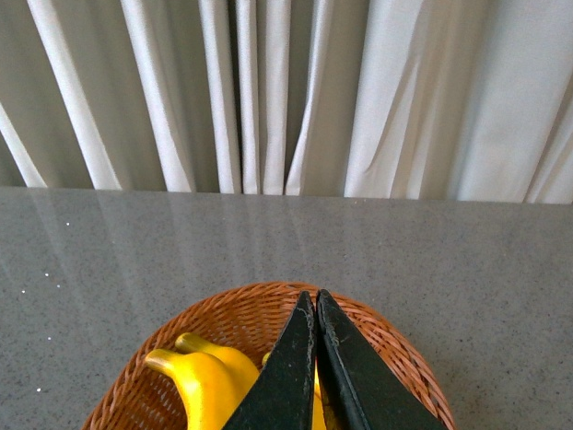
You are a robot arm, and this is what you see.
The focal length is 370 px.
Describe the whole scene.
A round brown woven container holding yellow banana-like items sits on a speckled grey surface. Pale curtains hang in folds behind it, and dark pointed gripper fingers reach in from the bottom of the view.
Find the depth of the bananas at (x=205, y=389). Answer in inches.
I'd estimate 9.2 in.
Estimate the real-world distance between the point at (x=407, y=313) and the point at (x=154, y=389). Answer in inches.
Around 10.4 in, point to point.
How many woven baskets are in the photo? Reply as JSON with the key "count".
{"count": 1}
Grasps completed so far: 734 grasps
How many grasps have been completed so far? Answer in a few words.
734 grasps
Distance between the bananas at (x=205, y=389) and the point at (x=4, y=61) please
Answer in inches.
Close to 23.4 in.
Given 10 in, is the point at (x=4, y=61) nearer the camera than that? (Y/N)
N
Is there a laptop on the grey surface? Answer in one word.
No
